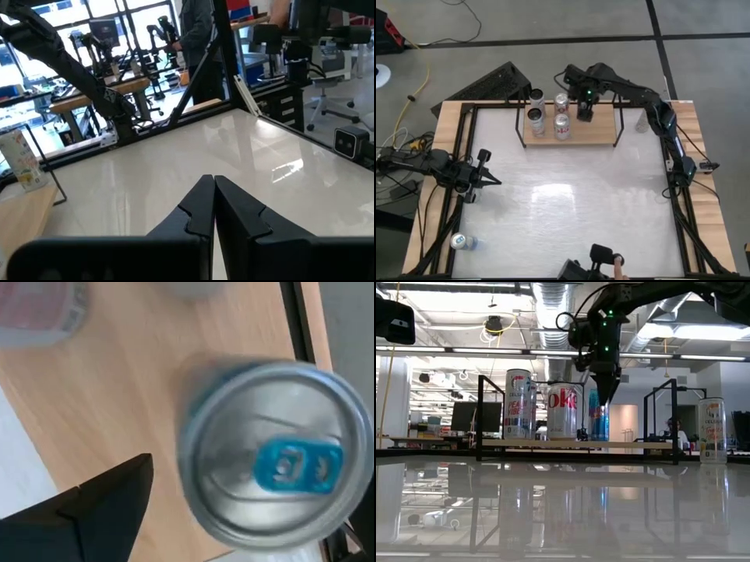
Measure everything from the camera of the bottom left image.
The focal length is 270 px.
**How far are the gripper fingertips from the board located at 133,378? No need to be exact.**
around 16 cm

